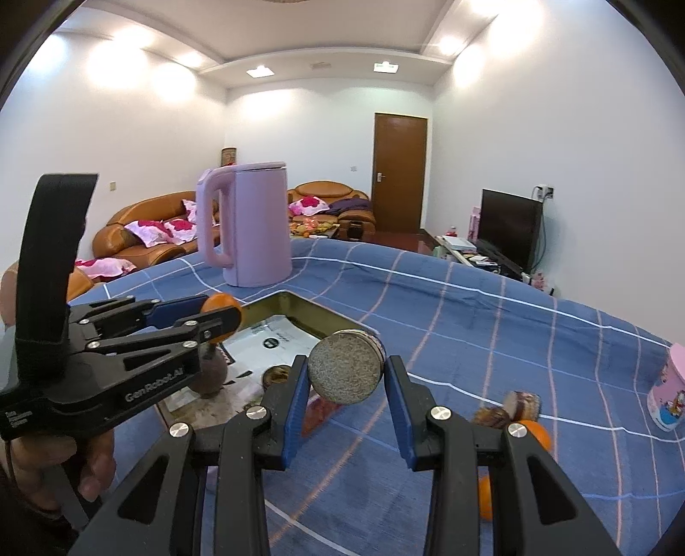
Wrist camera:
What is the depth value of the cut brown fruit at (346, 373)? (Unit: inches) That's 4.3 in.
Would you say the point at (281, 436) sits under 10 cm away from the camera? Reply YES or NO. YES
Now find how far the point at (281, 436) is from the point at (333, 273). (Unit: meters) That's roughly 0.406 m.
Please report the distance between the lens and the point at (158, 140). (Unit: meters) Depth: 2.201 m.
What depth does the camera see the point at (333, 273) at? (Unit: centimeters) Roughly 46.7 cm from the viewpoint.
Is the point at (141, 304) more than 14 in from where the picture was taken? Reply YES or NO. NO
